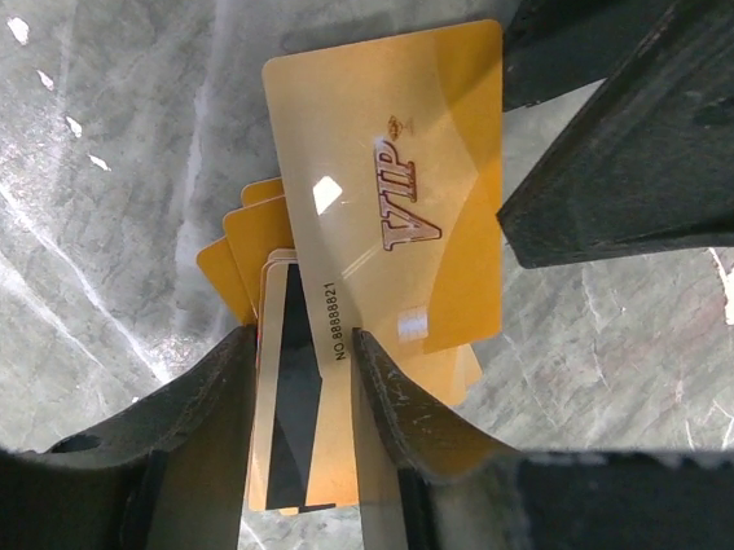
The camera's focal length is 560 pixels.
### Is the point at (456, 224) further back in the scene than the point at (294, 53)? (yes/no)
Yes.

### Is the point at (442, 416) further back in the scene than the point at (255, 343)? (yes/no)
No.

### Is the point at (149, 62) further back in the scene than the point at (300, 408)? (yes/no)
No.

### What's the straight distance from the point at (456, 224) over to the point at (442, 416)?
2.6 in.

### Please determine how far apart the point at (458, 130) and the point at (255, 343) are.
2.8 in.

### From the camera, how far is the point at (458, 130)?
5.2 in.

